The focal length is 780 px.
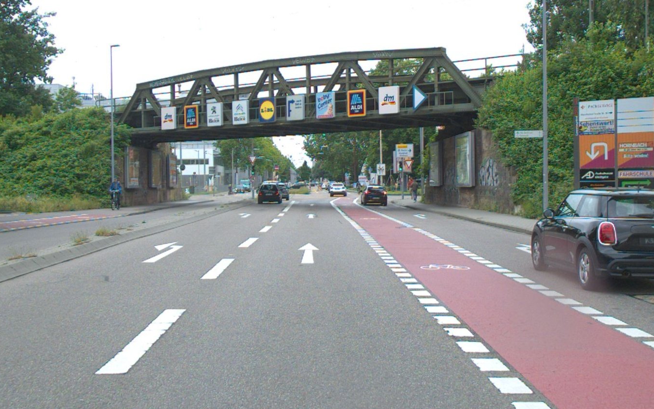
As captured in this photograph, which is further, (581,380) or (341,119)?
(341,119)

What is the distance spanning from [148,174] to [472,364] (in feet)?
191

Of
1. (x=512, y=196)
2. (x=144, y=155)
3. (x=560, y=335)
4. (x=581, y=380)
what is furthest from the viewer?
(x=144, y=155)

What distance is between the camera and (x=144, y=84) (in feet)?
183

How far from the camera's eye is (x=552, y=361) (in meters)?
6.71

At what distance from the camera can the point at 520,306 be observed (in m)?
9.72

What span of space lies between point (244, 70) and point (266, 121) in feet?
12.4

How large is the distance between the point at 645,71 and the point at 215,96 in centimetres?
2783

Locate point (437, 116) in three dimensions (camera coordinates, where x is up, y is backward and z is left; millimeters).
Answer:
(4965, -46321, -6540)

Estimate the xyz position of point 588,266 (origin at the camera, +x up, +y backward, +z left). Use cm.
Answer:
(-83, -1116, -372)

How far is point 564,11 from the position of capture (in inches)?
2091

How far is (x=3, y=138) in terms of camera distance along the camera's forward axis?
6093 cm

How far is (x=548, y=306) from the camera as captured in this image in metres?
9.72

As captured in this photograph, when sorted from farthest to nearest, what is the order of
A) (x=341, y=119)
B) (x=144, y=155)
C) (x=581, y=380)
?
(x=144, y=155), (x=341, y=119), (x=581, y=380)

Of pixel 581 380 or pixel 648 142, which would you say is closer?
pixel 581 380

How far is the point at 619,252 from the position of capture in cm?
1036

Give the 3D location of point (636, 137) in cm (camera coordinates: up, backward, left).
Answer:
(217, -2650, -1048)

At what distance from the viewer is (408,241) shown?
65.2ft

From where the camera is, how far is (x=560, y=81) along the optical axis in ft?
122

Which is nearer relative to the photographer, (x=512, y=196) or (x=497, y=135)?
(x=512, y=196)

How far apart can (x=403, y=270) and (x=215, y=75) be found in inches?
1591

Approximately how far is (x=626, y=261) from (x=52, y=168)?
4682 centimetres

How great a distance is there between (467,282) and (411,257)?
3912mm
